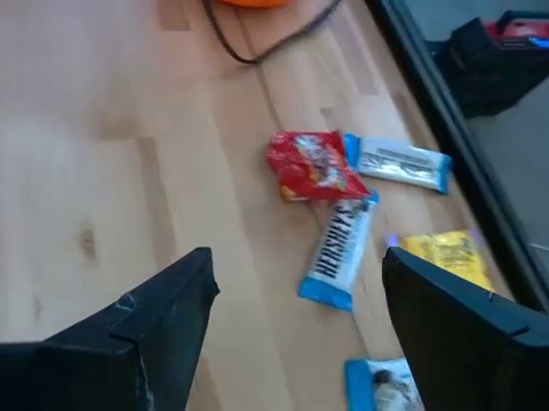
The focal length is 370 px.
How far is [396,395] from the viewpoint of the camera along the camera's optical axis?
0.705 feet

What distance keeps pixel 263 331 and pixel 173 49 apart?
21.8 cm

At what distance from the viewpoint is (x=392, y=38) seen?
35.0 centimetres

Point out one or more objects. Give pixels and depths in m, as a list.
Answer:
- yellow packet (444, 254): 0.262 m
- red packet (307, 162): 0.251 m
- bar (340, 251): 0.242 m

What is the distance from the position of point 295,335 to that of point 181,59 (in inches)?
8.47

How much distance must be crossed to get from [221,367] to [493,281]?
20.5cm

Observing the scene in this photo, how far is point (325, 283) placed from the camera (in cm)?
23.2

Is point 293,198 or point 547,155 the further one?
point 547,155

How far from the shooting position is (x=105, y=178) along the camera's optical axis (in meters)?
0.229

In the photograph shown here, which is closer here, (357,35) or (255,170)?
(255,170)

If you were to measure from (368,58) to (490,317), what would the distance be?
31.8 cm

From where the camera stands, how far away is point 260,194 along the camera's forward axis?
25.4 cm

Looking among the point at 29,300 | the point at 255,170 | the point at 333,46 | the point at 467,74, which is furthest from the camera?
the point at 467,74

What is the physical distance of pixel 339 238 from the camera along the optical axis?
0.246m

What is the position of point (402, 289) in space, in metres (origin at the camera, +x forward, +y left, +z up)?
(0.094, -0.032, -0.021)

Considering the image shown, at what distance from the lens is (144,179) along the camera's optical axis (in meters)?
0.236

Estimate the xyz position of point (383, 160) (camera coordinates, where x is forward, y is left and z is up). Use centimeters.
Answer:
(28.1, -8.2, 3.4)

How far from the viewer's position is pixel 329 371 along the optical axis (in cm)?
21.8
